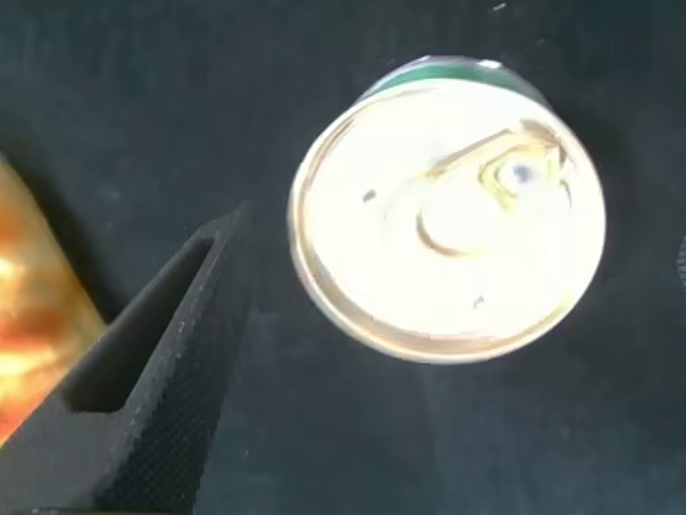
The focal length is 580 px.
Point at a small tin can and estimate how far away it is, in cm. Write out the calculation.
Position in the image: (449, 204)
Edge pixels: (348, 111), (548, 330)
Size in pixels = √((548 - 348)² + (330 - 111)²) = 297 px
Actual size ≈ 6.9 cm
Depth = focal length × actual size / size in pixels = 580 × 6.9 / 297 = 13.5 cm
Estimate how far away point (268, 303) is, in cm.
17.7
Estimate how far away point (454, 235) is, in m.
0.14
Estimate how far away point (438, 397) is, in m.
0.19
